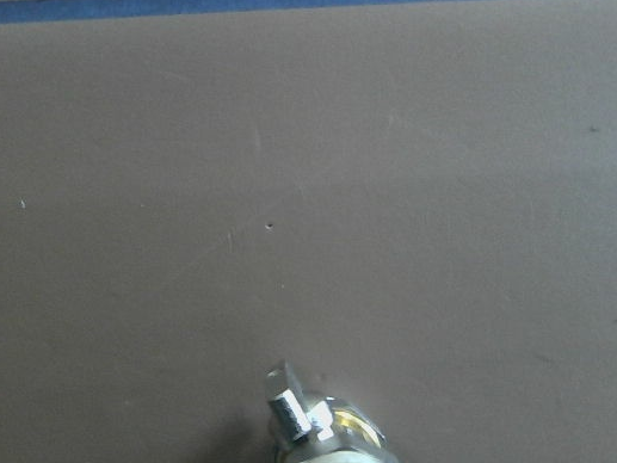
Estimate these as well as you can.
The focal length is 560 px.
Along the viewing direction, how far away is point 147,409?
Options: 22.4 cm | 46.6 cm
22.4 cm
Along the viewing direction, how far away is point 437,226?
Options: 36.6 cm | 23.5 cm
23.5 cm
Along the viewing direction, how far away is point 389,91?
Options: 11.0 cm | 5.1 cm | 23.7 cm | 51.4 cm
23.7 cm
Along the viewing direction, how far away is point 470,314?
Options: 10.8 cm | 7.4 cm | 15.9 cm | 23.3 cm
23.3 cm
